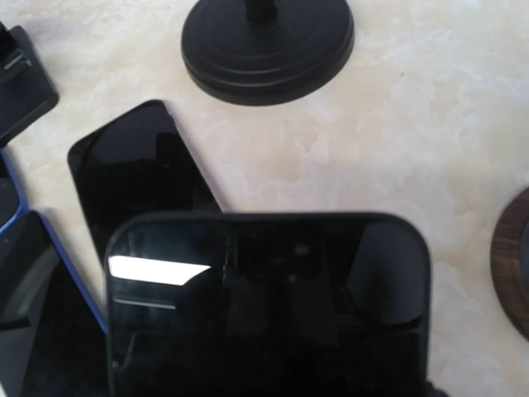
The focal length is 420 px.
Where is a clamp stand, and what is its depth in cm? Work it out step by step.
Location: (252, 51)
Edges: (183, 52), (350, 52)
Size in pixels = 350 - 183 = 167 px
Physical size ≈ 10.5 cm
Depth = focal length × physical size / size in pixels = 420 × 10.5 / 167 = 26.4 cm
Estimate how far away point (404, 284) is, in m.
0.083
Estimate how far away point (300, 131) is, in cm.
23.2
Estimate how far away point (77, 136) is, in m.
0.261
